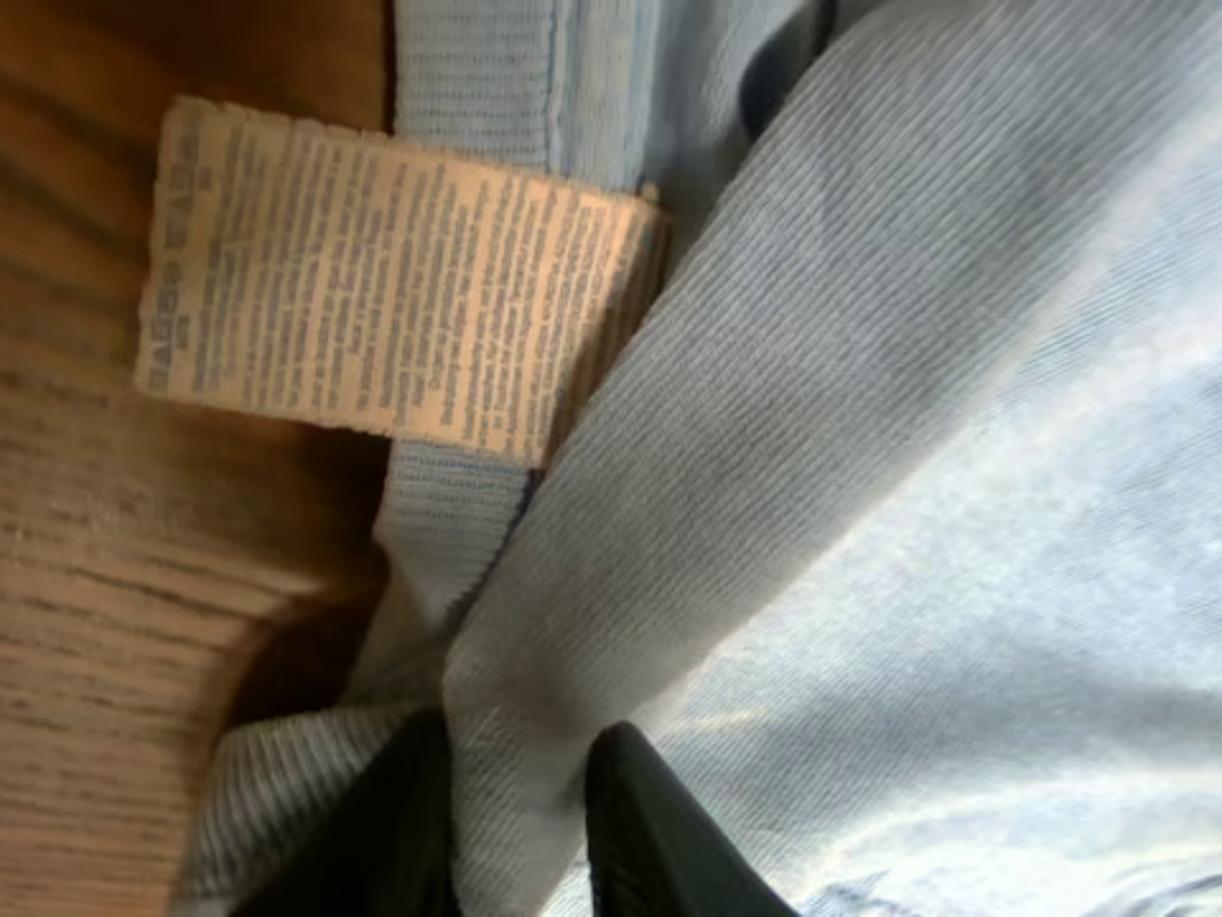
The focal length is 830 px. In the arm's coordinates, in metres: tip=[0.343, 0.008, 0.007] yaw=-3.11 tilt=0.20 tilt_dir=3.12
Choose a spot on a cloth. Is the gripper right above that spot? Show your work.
Cloth: pixel (917, 548)
Spot straight below the gripper: (515, 737)
Offset right in the image ≈ 0.059 m
Offset up in the image ≈ 0.011 m
Image right, in the arm's axes = (cos(yaw), sin(yaw)) = (cos(-3.11), sin(-3.11)) = (-1.000, -0.032)
Image up, in the arm's axes = (-sin(yaw), cos(yaw)) = (0.032, -1.000)
Move = offset right * image right + offset up * image up = 0.059 * (-1.000, -0.032) + 0.011 * (0.032, -1.000) = (-0.059, -0.013) m
Goal = tip + move = (0.343, 0.008) + (-0.059, -0.013) = (0.284, -0.005) m
Length of the move = sqrt((-0.059)^2 + (-0.013)^2) = 0.060 m
Lined up (within 0.02 m)? 0.060 >= 0.02, so no
